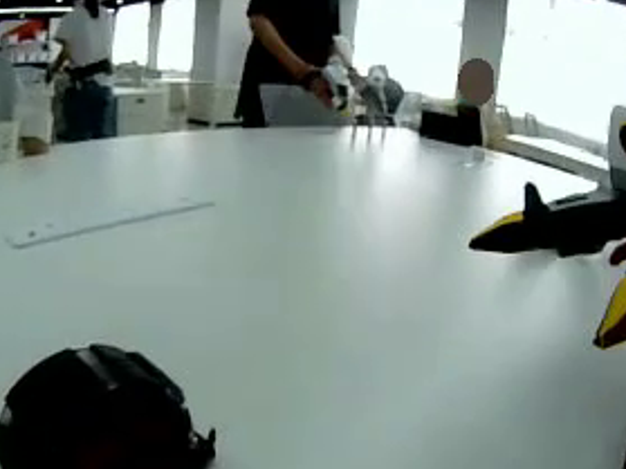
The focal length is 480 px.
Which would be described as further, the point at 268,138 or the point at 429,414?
the point at 268,138

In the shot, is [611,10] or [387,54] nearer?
[611,10]

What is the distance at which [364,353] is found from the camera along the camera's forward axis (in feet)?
1.200

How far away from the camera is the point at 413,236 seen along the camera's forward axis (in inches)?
26.08

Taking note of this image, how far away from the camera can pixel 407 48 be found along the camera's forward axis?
5.965m

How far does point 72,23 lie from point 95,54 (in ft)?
0.898

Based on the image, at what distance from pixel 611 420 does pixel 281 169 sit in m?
0.786

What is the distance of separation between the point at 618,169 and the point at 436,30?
20.157 feet

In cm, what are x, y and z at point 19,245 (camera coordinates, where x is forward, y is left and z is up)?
(46.9, 33.6, -0.5)

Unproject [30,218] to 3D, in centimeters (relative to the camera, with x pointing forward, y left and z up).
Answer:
(55.5, 37.7, 3.0)

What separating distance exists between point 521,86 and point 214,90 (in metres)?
3.817

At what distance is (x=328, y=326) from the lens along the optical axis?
1.310ft

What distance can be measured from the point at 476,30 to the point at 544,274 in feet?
18.662

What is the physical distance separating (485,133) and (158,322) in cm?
213.1

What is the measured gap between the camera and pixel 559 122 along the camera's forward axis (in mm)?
4914

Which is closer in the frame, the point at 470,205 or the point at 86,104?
the point at 470,205

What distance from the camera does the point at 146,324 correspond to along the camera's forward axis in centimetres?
36.3

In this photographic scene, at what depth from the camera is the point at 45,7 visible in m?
5.265

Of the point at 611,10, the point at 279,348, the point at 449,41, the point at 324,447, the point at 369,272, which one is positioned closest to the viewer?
the point at 324,447

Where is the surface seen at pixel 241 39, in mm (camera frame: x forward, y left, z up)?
(5902, 902, 2626)

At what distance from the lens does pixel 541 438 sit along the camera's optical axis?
0.285m

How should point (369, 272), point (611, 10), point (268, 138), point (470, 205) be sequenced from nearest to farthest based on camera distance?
point (369, 272) → point (470, 205) → point (268, 138) → point (611, 10)

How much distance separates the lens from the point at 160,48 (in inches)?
234.67
